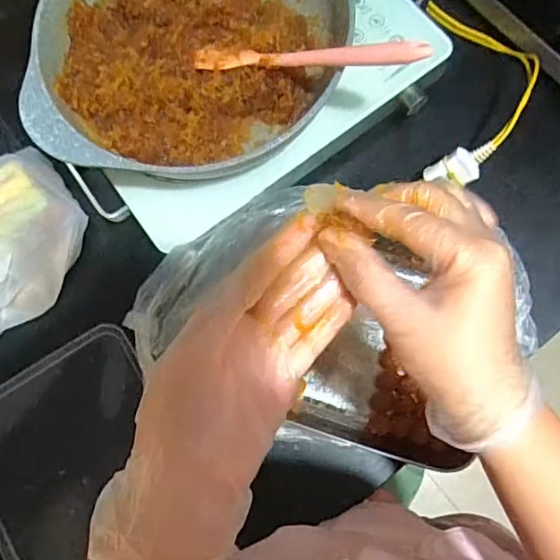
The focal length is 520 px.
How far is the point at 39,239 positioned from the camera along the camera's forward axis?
1.690 feet

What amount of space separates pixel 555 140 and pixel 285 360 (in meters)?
0.428

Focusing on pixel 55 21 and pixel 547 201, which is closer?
pixel 55 21

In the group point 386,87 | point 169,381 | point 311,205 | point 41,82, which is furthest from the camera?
point 386,87

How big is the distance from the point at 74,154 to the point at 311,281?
10.17 inches

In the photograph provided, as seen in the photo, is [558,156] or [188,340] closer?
[188,340]

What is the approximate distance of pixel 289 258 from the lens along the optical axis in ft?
0.928

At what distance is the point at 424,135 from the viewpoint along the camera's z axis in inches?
22.29

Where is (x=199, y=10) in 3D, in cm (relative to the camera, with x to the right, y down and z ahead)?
(-7.8, -25.9, 50.1)

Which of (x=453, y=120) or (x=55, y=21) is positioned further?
(x=453, y=120)

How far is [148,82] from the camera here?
47.6 cm

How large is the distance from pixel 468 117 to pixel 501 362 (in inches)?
15.73

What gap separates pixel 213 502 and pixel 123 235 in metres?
0.390

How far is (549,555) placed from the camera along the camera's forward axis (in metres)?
0.267

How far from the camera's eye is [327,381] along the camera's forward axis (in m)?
0.513

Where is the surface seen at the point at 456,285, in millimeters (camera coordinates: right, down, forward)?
(83, 3, 244)

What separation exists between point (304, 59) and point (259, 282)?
0.851 ft

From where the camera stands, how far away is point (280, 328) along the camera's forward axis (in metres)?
0.282

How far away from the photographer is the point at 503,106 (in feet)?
1.855

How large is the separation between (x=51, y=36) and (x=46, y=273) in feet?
0.731

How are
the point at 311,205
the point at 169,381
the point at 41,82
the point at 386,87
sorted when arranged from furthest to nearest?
the point at 386,87 → the point at 41,82 → the point at 311,205 → the point at 169,381

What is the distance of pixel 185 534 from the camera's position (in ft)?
0.805

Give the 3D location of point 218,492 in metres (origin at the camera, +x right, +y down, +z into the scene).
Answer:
(-0.029, 0.102, 0.251)
